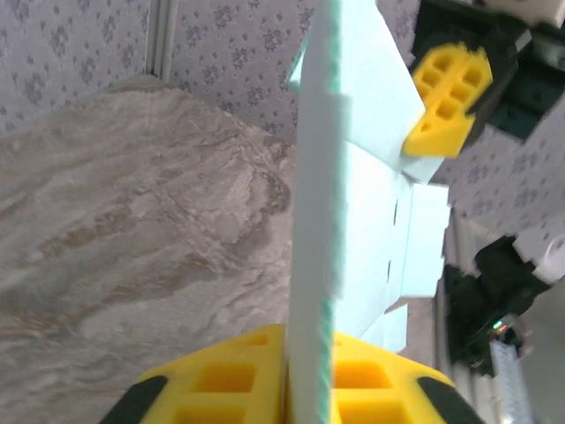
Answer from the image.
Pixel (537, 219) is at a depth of 0.758 meters.
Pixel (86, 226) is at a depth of 0.445 meters.
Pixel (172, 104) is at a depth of 0.718 meters.
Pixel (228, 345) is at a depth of 0.076 meters.
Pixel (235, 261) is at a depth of 0.486 meters.
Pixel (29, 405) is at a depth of 0.299 meters.
